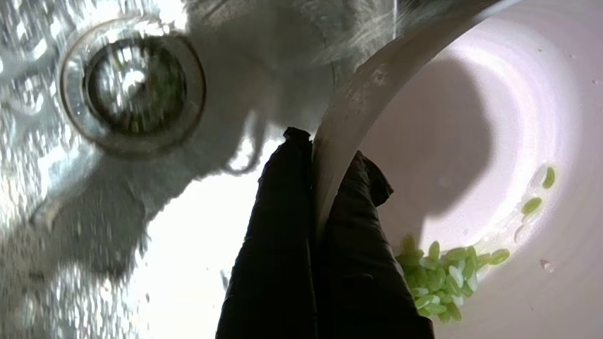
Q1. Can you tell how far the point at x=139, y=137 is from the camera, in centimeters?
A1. approximately 38.4 centimeters

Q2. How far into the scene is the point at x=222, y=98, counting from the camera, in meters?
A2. approximately 0.395 meters

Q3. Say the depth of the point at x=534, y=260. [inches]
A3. approximately 7.1 inches

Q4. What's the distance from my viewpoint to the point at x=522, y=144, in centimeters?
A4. approximately 17.6 centimeters

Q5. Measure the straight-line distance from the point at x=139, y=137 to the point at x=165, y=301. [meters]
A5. approximately 0.152 meters

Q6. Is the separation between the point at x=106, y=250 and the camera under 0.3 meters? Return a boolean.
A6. false

